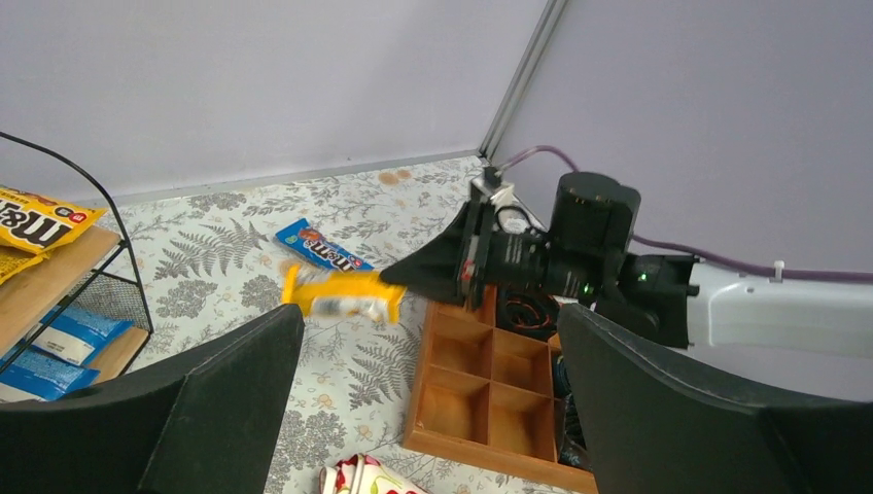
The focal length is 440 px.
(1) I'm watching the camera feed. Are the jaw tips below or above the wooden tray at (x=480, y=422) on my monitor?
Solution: In the image, the jaw tips are above the wooden tray at (x=480, y=422).
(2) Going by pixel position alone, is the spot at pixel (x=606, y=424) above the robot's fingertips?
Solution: No.
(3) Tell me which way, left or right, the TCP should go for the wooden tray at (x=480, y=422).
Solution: Confirmed: right.
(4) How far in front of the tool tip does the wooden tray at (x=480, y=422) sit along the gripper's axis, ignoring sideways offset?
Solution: 106mm or so.
